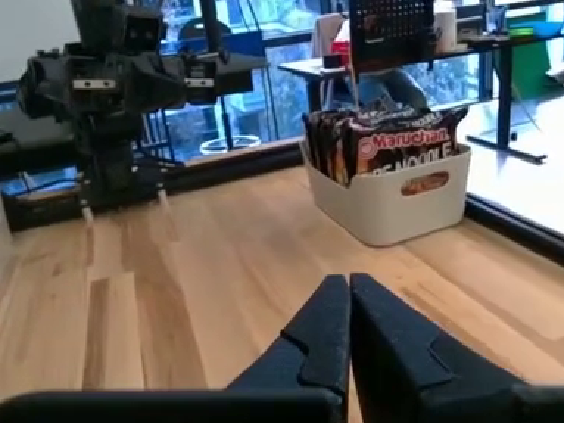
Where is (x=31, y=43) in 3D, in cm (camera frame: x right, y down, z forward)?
(-128.0, -86.1, 249.7)

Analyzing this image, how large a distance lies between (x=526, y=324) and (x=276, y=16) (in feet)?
11.488

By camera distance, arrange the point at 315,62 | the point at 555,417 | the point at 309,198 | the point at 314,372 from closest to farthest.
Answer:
the point at 555,417 → the point at 314,372 → the point at 309,198 → the point at 315,62

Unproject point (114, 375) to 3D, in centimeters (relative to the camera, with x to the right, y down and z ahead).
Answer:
(-12.8, 12.5, 37.2)

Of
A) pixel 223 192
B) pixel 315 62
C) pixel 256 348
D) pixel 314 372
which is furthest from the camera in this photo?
pixel 315 62

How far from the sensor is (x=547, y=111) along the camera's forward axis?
4038 mm

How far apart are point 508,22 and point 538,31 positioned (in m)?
0.432

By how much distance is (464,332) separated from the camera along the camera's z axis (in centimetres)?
35.7

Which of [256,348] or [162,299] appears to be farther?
[162,299]

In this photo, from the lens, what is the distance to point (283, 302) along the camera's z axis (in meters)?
0.429

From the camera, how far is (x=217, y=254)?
54.0cm

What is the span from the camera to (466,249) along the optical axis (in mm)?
467

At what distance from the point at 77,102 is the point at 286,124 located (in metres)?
3.048

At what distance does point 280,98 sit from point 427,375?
3.483 m

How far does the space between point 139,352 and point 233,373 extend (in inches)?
3.51

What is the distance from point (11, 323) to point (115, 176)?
29.0cm

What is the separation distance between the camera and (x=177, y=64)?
22.03 inches

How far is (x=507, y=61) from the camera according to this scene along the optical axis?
307.6 cm

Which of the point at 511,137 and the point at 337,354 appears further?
the point at 511,137

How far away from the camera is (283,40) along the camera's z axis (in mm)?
3563

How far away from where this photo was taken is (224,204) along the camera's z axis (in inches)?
26.79

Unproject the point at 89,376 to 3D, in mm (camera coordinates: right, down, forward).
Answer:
(-148, 127, 375)

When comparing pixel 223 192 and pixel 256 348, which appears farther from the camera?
pixel 223 192
